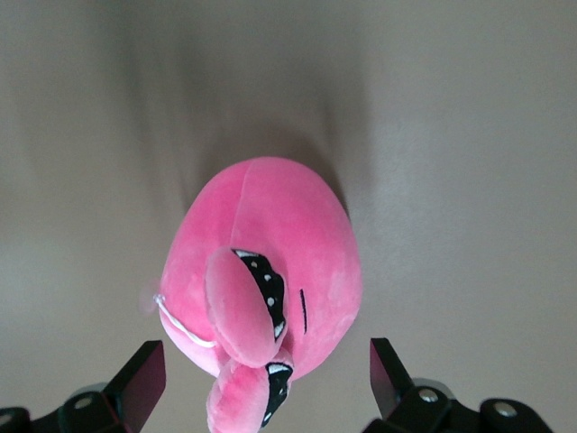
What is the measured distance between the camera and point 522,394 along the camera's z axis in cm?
34.8

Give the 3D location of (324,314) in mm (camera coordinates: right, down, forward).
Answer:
(23, 67, 243)

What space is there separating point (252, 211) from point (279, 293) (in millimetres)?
59

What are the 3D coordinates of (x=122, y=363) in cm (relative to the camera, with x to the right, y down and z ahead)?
(-20.6, 17.7, 42.2)

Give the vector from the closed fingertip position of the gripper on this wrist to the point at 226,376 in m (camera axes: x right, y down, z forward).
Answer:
(-0.024, 0.027, 0.025)

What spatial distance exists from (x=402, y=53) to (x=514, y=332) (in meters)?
0.282

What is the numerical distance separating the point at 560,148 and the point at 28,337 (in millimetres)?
615

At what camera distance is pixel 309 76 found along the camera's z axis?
31.1cm

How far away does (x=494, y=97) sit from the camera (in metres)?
0.291

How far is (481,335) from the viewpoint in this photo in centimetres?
34.1

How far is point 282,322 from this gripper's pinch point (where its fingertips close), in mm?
26

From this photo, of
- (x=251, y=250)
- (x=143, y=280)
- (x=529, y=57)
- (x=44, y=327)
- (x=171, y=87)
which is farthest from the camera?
(x=44, y=327)

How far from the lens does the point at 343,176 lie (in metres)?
0.327

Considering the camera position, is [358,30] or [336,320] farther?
[358,30]

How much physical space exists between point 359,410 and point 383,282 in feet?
0.509

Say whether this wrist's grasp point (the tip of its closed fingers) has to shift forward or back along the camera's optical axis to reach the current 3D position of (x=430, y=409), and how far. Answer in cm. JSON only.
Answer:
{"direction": "back", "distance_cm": 6.7}

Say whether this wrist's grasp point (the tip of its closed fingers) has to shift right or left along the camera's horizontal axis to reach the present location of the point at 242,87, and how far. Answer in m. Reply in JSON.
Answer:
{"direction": "left", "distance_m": 0.033}

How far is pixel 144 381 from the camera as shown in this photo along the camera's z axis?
12.9 cm

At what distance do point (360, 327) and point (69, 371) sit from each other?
1.213 feet

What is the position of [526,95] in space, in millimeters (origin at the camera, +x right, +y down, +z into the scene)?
(195, -102, 287)

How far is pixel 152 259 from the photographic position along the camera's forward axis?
14.99 inches

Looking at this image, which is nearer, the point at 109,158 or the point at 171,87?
the point at 171,87

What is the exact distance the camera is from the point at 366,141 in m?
0.316

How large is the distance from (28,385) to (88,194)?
0.949 feet

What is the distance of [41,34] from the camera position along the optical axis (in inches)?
13.47

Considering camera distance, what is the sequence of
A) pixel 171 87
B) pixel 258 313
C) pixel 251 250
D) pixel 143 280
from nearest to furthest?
pixel 258 313 → pixel 251 250 → pixel 171 87 → pixel 143 280
